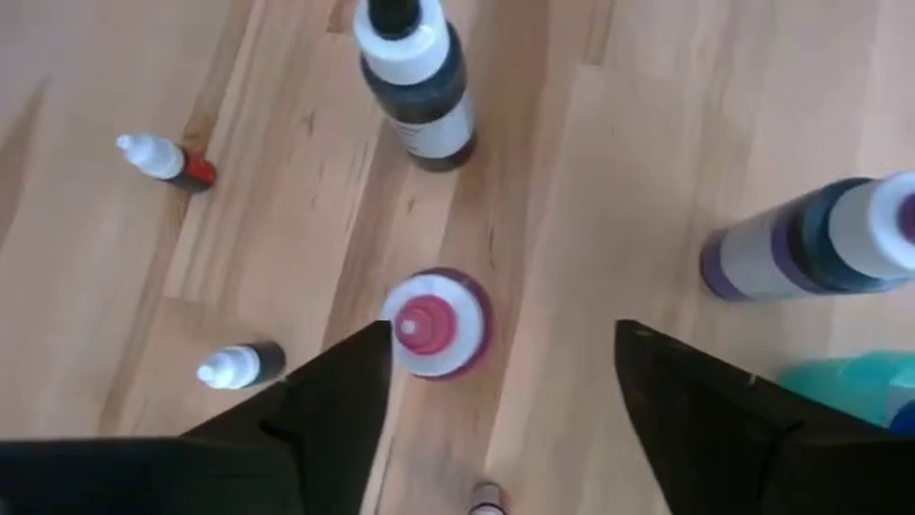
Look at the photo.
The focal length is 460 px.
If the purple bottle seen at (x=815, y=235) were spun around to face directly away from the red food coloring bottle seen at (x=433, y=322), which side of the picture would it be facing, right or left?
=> right
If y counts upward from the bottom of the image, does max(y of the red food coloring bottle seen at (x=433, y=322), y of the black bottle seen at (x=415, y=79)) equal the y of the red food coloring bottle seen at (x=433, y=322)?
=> no
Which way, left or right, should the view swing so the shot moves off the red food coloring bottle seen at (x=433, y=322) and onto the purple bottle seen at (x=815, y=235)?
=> right
